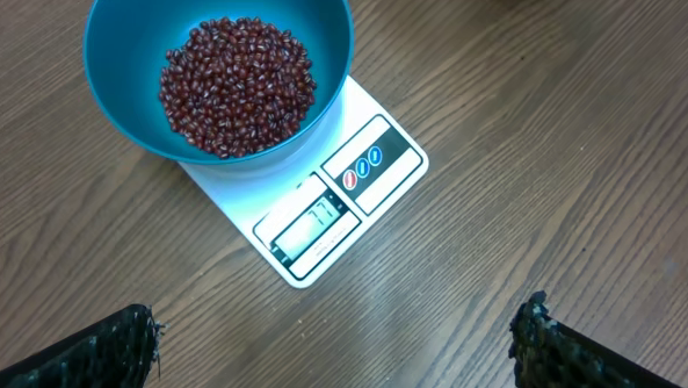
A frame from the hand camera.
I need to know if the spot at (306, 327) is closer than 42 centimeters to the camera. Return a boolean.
True
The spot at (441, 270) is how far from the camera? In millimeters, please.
310 millimeters.
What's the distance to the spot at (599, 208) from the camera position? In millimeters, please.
327 millimeters.
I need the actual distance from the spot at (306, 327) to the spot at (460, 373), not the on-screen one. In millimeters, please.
125 millimeters.
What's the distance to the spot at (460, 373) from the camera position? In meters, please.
0.293 meters.
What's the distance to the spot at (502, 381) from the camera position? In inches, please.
11.5 inches.
